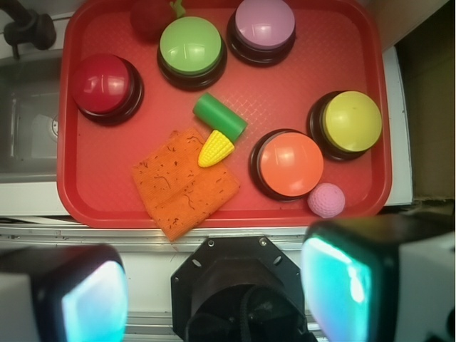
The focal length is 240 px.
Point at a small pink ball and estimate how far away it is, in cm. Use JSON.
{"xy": [328, 199], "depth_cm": 25.5}
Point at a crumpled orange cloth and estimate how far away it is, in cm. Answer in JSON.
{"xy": [184, 183], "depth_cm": 27.0}
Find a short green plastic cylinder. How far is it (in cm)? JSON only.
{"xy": [220, 117], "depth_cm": 26.4}
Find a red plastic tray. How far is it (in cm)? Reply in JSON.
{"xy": [79, 193], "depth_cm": 28.2}
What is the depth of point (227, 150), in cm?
26.3
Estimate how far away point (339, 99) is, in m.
0.259
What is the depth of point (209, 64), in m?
0.262
